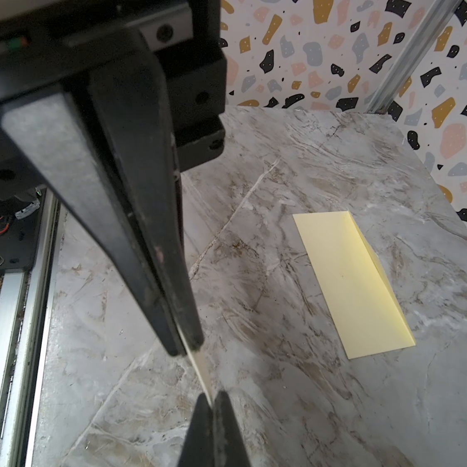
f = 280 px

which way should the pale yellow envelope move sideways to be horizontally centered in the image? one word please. left
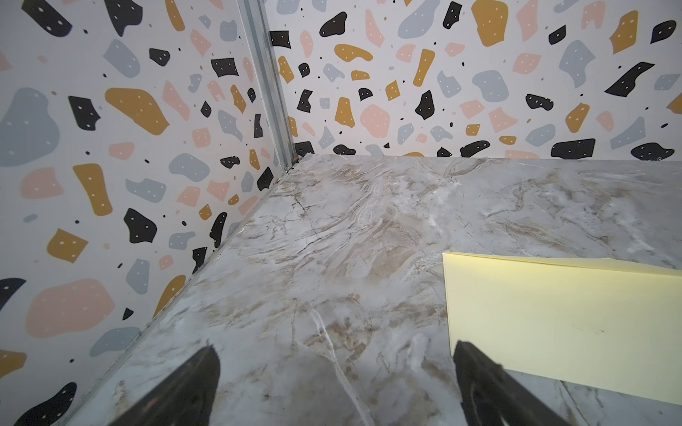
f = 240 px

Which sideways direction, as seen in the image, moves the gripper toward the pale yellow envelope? right
